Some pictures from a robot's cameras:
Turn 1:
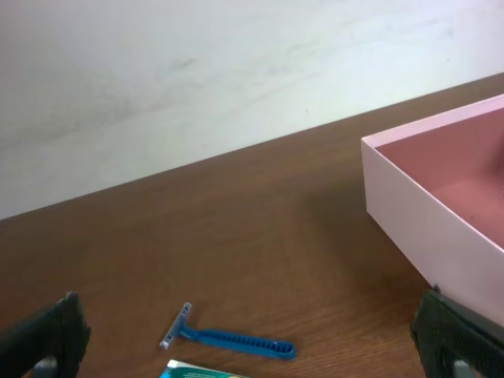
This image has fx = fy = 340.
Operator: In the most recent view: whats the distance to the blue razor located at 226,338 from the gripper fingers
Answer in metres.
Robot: Distance from the claw tips to the blue razor located at 226,338 is estimated at 0.215m.
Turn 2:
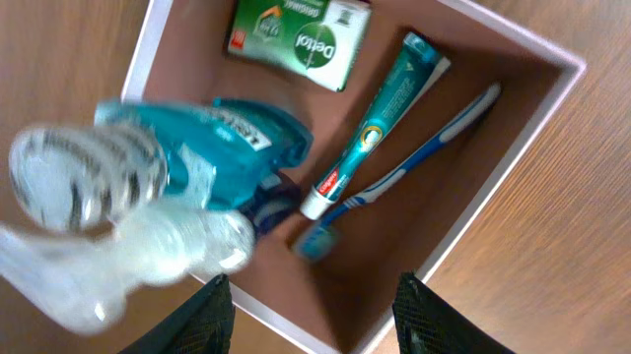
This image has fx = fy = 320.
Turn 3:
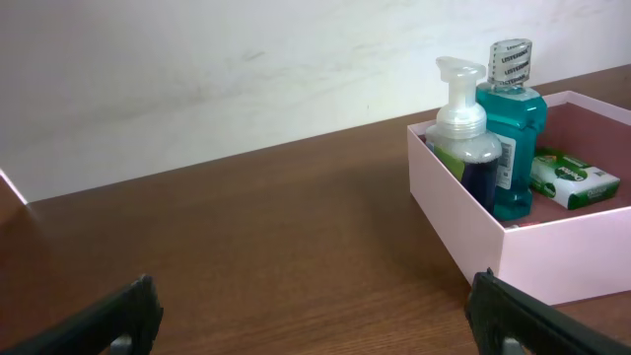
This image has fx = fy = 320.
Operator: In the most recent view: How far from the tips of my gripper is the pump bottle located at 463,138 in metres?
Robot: The gap between the jaw tips and the pump bottle located at 463,138 is about 0.242m.
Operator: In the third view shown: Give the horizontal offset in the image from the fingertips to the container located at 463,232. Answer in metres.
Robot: The side-to-side move that centers the gripper on the container located at 463,232 is 0.124m to the right.
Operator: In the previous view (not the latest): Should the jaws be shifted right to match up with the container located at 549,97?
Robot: Yep.
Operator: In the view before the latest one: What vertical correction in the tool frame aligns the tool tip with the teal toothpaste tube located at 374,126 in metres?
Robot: In the gripper's frame, the teal toothpaste tube located at 374,126 sits relative to its pointing line, up or down, at 0.007m up.
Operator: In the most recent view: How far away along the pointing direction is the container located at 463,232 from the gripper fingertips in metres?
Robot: The axial distance from the jaws to the container located at 463,232 is 0.150m.
